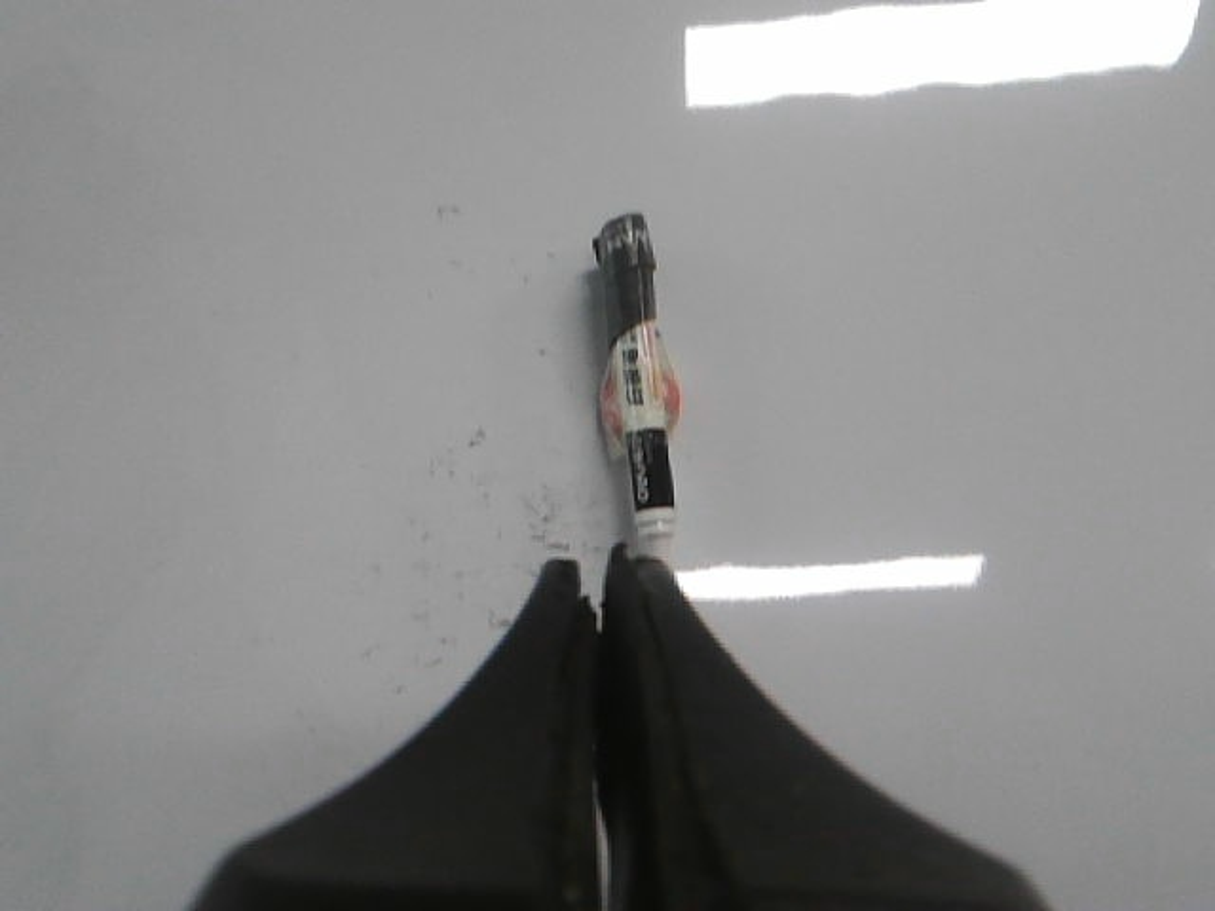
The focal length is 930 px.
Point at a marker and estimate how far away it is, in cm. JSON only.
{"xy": [638, 393], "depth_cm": 32.5}
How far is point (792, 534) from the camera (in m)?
0.341
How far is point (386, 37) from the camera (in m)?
0.386
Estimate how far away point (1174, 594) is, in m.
0.334
